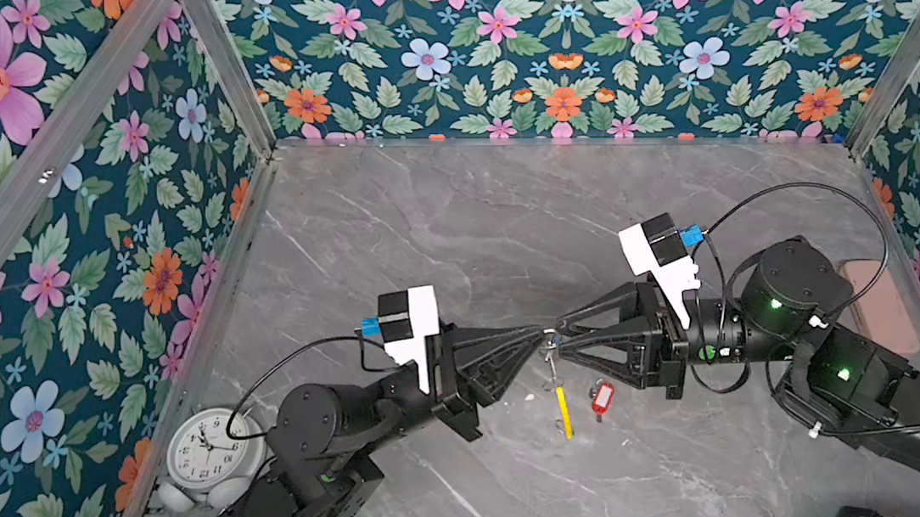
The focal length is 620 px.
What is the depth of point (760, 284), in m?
0.479
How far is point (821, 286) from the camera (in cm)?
46.9
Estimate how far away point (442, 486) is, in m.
0.837
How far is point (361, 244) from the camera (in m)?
1.085
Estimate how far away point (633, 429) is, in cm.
87.9
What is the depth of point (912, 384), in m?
0.493
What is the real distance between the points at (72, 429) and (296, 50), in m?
0.660
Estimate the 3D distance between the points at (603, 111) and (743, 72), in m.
0.265
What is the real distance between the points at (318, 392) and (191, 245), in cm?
66.7
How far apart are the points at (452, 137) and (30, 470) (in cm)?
81.2
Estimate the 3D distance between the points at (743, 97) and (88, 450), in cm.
117.1
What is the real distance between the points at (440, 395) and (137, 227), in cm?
64.2
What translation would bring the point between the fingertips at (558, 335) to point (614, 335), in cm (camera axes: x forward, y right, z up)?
-3.1, 4.5, 0.7
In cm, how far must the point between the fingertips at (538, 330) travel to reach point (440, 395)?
10.1
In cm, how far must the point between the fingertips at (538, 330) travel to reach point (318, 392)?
18.9
